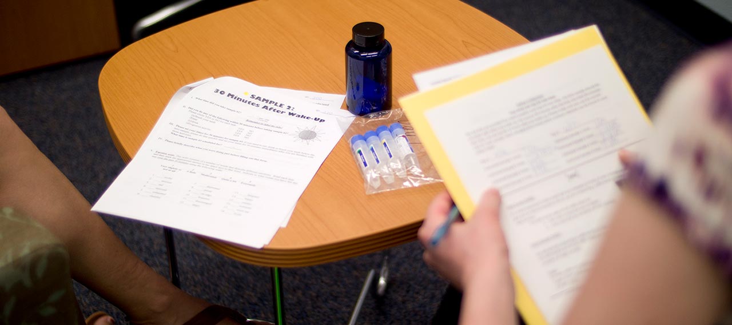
**Could you work out the distance between the clear plastic bag seen at (389, 152) and the blue glass bottle seen at (368, 70)?
A. 10.0cm
B. 5.5cm
C. 17.9cm**
A

**Find the distance between the spot at pixel (492, 155) and the camera.
A. 86.9cm
B. 122.2cm**
A

**Report the depth value at the spot at pixel (18, 233).
A. 92.6cm
B. 412.2cm
C. 43.9cm
D. 195.4cm**
A

**What distance is the clear plastic bag seen at (389, 152) from the camera at?
A. 65.0cm
B. 159.2cm
C. 101.7cm
D. 41.5cm**
C

**How far does the spot at pixel (492, 155) sit from the saliva collection tube seen at (365, 160)?
A. 18.8cm
B. 30.7cm
C. 50.0cm
D. 11.5cm**
A

**Range to the saliva collection tube seen at (365, 160)?
A. 101.0cm
B. 58.9cm**
A

**Quick one: depth of the blue glass bottle seen at (368, 70)?
A. 61.2cm
B. 36.5cm
C. 102.7cm
D. 172.2cm**
C

